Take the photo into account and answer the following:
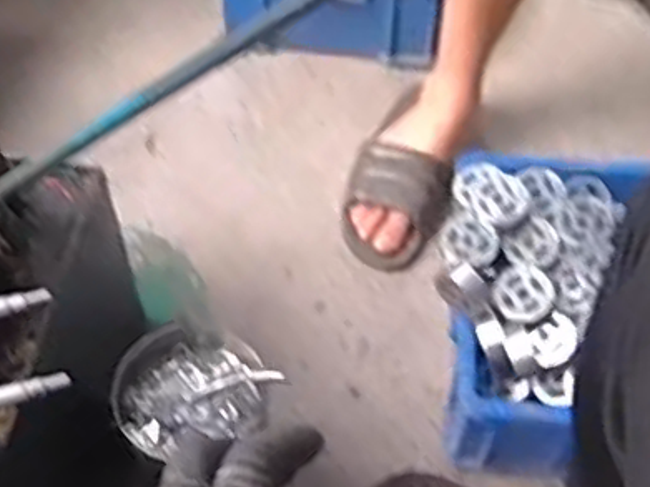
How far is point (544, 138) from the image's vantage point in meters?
1.241

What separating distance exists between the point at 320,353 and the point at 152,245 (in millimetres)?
243

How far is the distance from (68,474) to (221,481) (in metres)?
0.494

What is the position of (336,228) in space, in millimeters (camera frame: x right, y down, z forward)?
(12, -16, 1138)

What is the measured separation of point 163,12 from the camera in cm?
133.5

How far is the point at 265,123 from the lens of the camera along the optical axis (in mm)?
1220

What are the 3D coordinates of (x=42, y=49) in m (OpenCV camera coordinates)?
(-0.411, -0.279, 1.361)

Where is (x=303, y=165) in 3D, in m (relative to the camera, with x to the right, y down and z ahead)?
(-0.029, -0.096, 1.191)

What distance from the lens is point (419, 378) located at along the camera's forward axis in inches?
39.98

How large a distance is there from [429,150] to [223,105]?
29.4 cm

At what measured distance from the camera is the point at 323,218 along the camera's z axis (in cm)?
115.3

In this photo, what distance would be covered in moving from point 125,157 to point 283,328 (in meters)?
0.317

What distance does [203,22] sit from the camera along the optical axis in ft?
4.222

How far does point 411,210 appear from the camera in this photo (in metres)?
1.090

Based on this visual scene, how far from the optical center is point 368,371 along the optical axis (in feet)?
3.334

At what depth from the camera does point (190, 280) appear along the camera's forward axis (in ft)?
3.514

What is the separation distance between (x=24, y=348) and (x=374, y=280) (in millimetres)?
466
